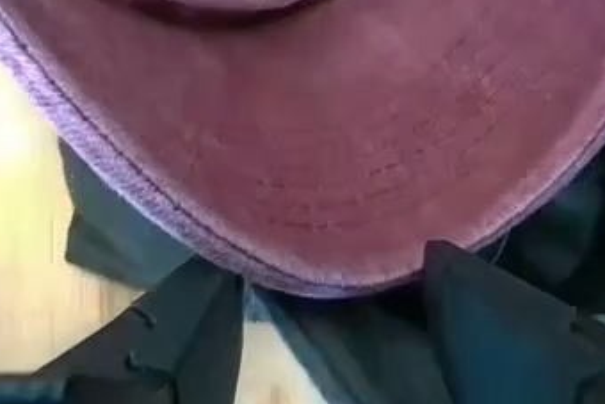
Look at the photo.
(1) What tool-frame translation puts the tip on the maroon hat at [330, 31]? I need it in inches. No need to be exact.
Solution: 0 inches left / 1 inch up / 2 inches forward.
